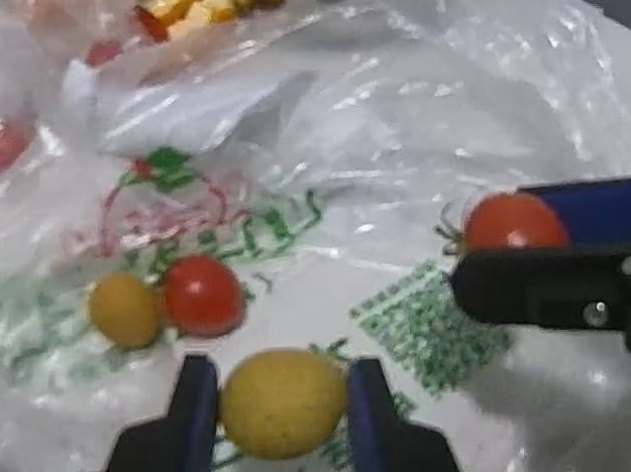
Prompt: If the camera had to face the red tomato seen at <205, 302> squarely, which way would it rotate, right or left?
Response: Left

Prompt: If someone accidentally deleted half the image and the red tomato seen at <205, 302> survived, which half went, right or left?
Response: Right

Prompt: If the gripper traveled in a straight line from the camera to each object, which trip would be longer, the dull yellow round fruit seen at <283, 401> or the red tomato seen at <205, 302>?
Response: The red tomato

Prompt: If an ultrasonic sensor beside the lens pinged both, which echo would return first: the dull yellow round fruit seen at <283, 401> or the red tomato seen at <205, 302>?
Response: The dull yellow round fruit

